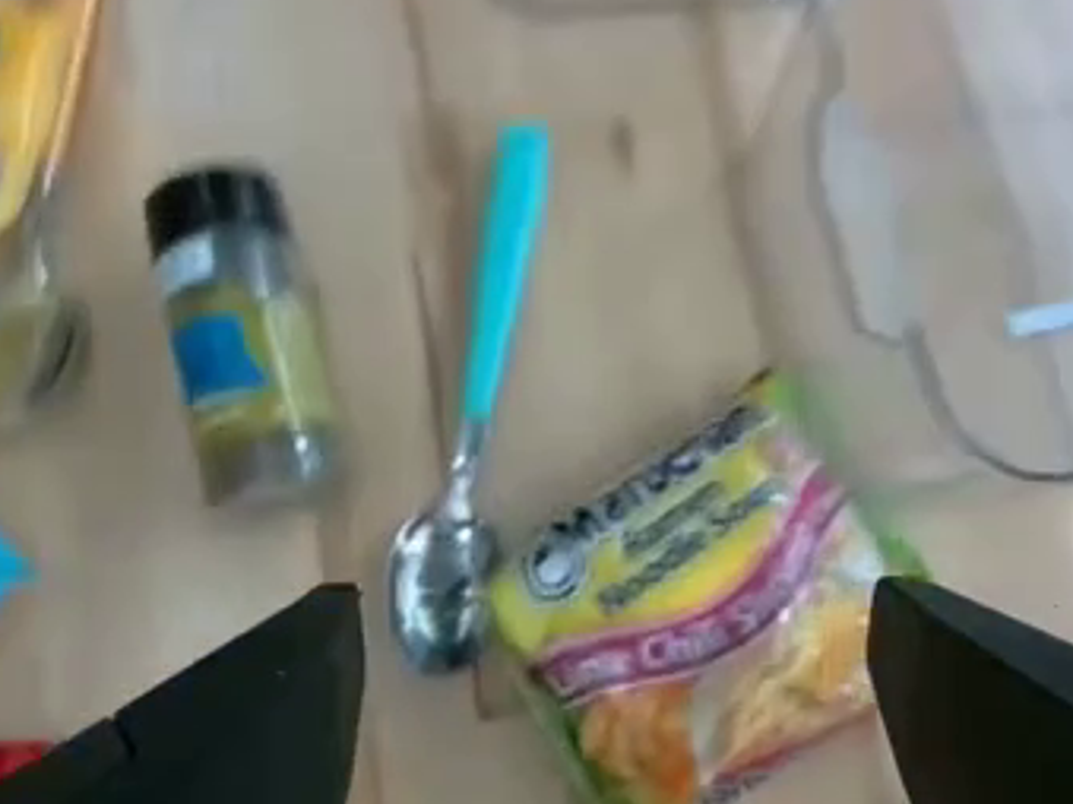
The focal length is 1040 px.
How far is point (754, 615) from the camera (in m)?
0.31
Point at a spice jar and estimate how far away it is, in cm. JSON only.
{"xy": [235, 327], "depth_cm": 30.4}
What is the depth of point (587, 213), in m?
0.38
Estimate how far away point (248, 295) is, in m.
0.31
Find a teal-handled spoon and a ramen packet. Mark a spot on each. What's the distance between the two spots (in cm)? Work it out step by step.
Teal-handled spoon: pixel (479, 375), depth ≈ 34.5 cm
Ramen packet: pixel (691, 628), depth ≈ 30.5 cm
Offset in the image plane ≈ 10.1 cm
Depth offset = 34.5 − 30.5 = 4.0 cm
Distance = √(offset in the image plane² + depth offset²) = √(10.1² + 4.0²) = 10.9 cm
